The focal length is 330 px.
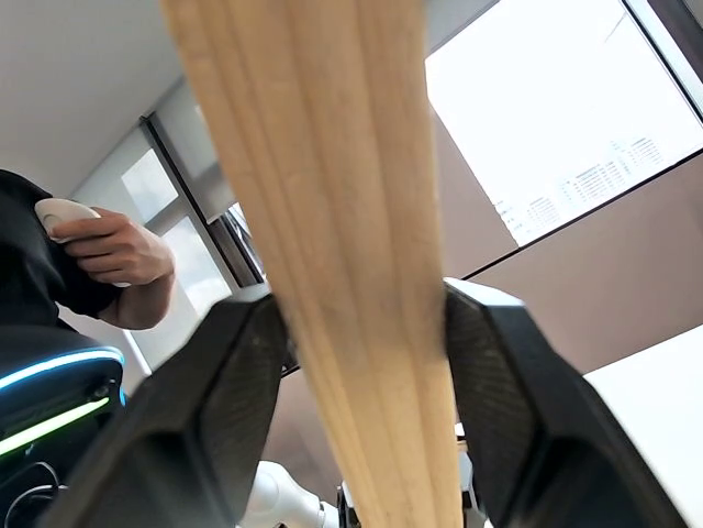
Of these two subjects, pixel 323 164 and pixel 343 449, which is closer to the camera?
pixel 323 164

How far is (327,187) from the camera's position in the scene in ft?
0.238

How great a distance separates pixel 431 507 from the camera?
121 millimetres

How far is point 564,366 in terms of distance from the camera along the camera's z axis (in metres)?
0.061

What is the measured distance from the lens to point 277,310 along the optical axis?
8.6 centimetres

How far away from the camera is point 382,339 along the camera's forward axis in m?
0.088

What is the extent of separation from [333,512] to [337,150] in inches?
16.52

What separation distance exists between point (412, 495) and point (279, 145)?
4.70 inches

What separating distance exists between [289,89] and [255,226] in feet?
0.097

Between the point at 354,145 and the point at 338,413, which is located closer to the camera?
the point at 354,145

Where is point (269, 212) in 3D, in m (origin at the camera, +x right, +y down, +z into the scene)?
(-0.020, -0.015, 0.076)

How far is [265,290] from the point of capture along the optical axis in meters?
0.086

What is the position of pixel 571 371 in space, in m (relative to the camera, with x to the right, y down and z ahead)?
(0.038, 0.017, 0.060)

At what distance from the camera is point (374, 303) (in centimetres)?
8.3

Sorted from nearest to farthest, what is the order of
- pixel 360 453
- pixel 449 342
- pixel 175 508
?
1. pixel 175 508
2. pixel 449 342
3. pixel 360 453

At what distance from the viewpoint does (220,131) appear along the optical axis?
0.071m

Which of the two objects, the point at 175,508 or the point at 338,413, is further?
the point at 338,413

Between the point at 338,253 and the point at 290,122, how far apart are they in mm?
29

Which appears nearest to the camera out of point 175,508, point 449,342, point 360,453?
point 175,508

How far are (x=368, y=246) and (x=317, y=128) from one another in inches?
1.07

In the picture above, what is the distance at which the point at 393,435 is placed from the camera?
10.4 cm

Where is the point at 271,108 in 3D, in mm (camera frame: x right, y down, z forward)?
(-17, -34, 67)

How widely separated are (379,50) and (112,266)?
466 mm
